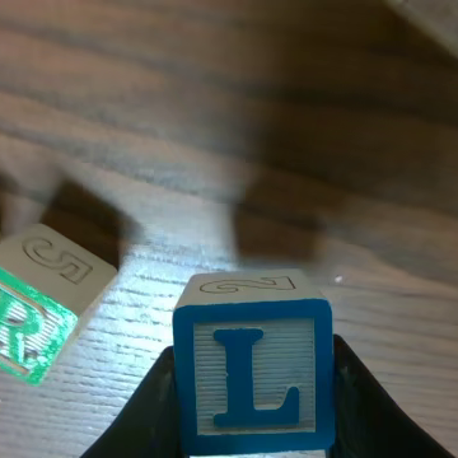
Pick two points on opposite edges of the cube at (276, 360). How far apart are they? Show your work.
Physical span ≈ 3.1 cm
Edges: (176, 365), (332, 358)
Apparent span = √((332 − 176)² + (365 − 358)²) = 156 px
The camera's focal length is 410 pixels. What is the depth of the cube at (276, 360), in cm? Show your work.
Distance = focal length × physical span ÷ apparent span = 410 × 3.1 ÷ 156 = 8.1 cm
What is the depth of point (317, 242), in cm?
12.7
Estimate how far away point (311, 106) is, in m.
0.116
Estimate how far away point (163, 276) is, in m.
0.133
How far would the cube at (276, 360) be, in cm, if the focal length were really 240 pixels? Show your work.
Distance = focal length × physical span ÷ apparent span = 240 × 3.1 ÷ 156 = 4.8 cm
